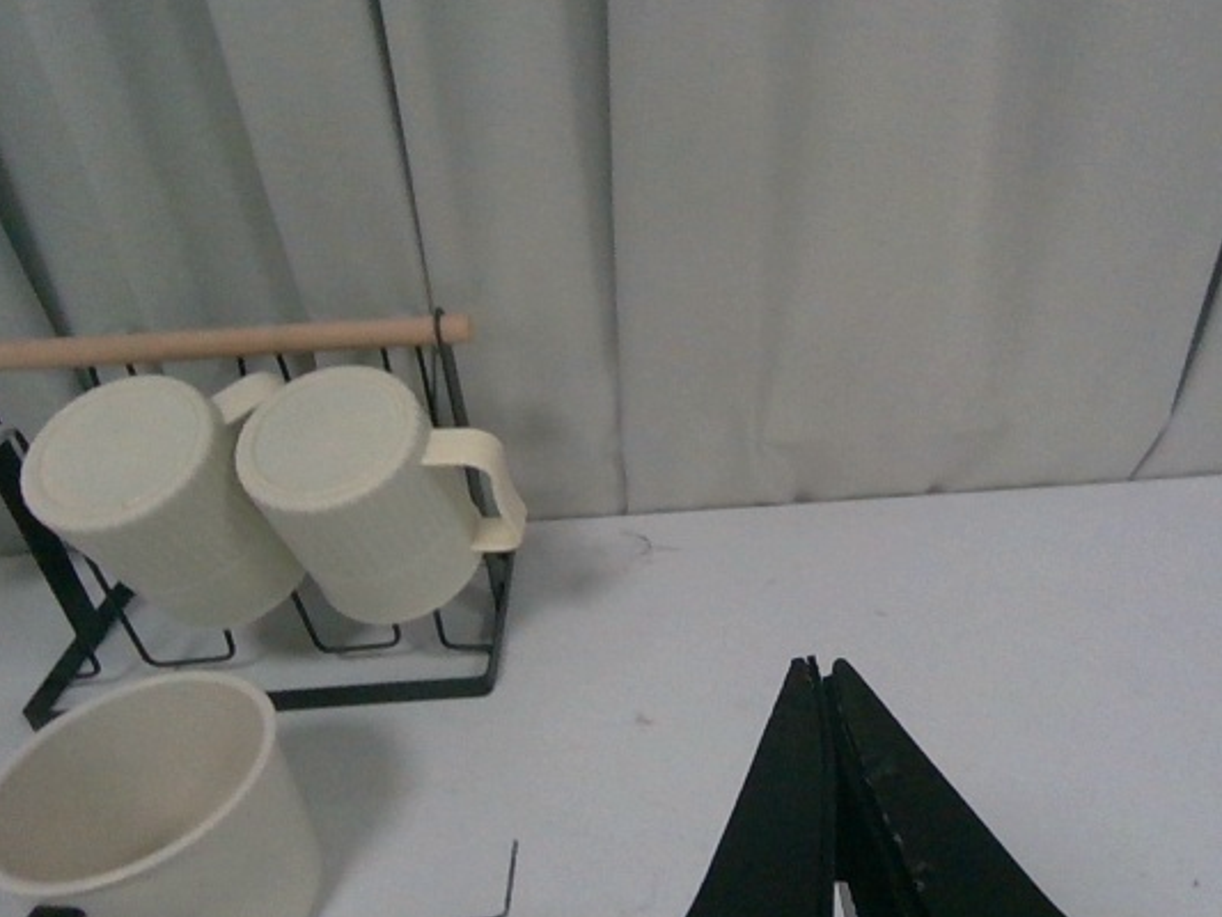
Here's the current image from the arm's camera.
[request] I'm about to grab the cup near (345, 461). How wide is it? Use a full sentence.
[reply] The real-world width of the cup near (345, 461) is close to 8.3 cm.
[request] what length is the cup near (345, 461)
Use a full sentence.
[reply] In the real world, the longest dimension of the cup near (345, 461) is about 12.0 cm.
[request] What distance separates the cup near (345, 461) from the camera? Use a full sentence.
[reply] As far as I can tell, the cup near (345, 461) is 36.3 cm from the camera.
